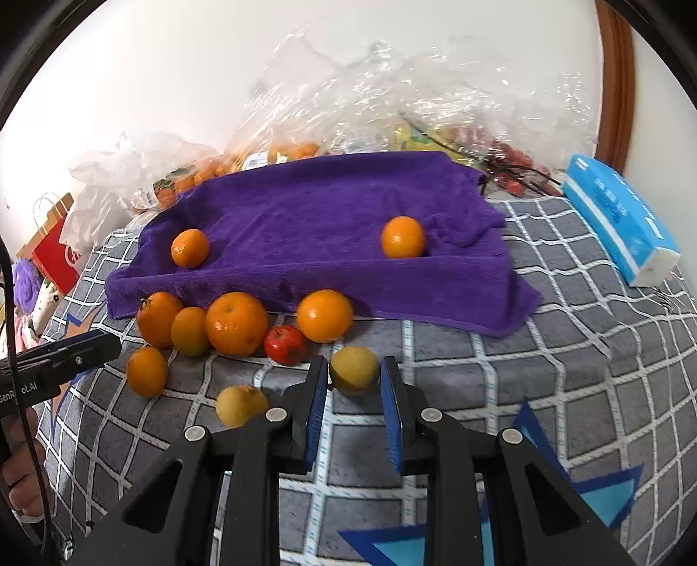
- What's the red fruit near x=285, y=344's width?
- about 25 mm
- Estimate how far from the lens the checked cloth near x=545, y=375 is.
- about 112 mm
- If you stretched a string from the red fruit near x=285, y=344 straight to the yellow fruit near x=354, y=370, how long would it be?
- about 53 mm
- which of the purple towel near x=327, y=209 and the yellow fruit near x=354, y=370 does the camera see from farther away
- the purple towel
